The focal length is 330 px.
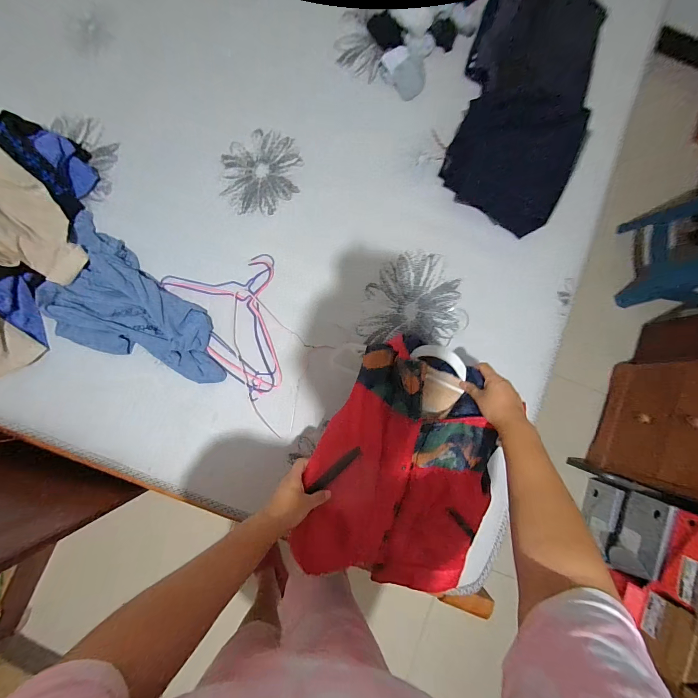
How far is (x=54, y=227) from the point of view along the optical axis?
0.72 metres

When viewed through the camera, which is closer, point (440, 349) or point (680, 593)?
point (440, 349)

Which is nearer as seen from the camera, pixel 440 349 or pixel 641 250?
pixel 440 349

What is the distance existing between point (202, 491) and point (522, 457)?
661 mm

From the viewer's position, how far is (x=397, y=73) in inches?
32.56

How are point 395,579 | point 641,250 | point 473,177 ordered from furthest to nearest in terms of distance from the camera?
point 641,250, point 473,177, point 395,579

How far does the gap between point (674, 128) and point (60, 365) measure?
2.38m

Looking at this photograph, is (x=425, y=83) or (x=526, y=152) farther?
(x=425, y=83)

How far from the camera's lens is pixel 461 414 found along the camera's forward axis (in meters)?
0.59

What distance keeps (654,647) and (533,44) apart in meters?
1.59

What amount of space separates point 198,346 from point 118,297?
0.21m

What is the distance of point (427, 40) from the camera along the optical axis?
844 millimetres

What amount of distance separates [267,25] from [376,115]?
35.0 cm

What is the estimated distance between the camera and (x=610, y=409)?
1.21 metres

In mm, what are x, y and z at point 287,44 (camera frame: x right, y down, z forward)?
(-158, -788, 843)

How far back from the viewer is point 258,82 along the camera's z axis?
0.83 meters

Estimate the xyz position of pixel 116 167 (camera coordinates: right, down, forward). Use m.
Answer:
(-0.563, -0.441, 0.789)

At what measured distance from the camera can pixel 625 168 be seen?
151.2 centimetres

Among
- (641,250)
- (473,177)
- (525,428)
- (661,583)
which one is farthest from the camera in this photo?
(641,250)

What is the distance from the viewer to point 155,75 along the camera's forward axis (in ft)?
2.54

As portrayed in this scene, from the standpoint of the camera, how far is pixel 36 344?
71.6cm

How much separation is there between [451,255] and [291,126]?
0.54m

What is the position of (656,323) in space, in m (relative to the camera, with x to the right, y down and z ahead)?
(1.191, -0.098, 1.261)
